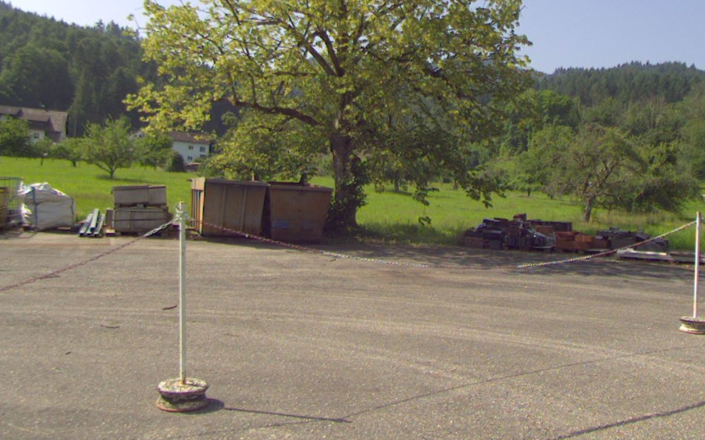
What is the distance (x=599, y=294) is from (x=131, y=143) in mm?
63507

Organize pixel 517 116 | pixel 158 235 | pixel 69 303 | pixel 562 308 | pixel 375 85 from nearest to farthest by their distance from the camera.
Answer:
pixel 69 303 → pixel 562 308 → pixel 158 235 → pixel 517 116 → pixel 375 85

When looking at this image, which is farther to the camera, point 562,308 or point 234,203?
point 234,203

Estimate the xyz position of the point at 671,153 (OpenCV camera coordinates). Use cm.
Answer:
(3284, -660, 7120)

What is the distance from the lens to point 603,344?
702cm

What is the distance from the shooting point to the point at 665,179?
71064 millimetres

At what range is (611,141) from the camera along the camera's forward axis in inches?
1797

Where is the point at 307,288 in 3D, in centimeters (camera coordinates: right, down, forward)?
(-63, 92, 979)

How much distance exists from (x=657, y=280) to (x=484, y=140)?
679cm

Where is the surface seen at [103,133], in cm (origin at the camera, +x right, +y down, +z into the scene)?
(-2449, -815, 6902)

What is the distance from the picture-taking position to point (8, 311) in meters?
7.50

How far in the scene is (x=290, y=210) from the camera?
1656 centimetres

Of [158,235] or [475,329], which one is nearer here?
[475,329]

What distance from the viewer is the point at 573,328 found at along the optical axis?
7.82 metres

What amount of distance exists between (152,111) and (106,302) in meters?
12.1

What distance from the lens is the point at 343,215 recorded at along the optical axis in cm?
1915

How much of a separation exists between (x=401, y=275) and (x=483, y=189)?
29.1ft

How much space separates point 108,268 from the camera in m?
10.8

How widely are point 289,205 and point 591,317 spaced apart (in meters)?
9.25

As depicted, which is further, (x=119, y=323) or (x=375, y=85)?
(x=375, y=85)

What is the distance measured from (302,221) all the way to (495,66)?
21.0 ft

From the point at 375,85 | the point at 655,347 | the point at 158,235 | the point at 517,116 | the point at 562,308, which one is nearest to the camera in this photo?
the point at 655,347

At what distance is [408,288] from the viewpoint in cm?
1022
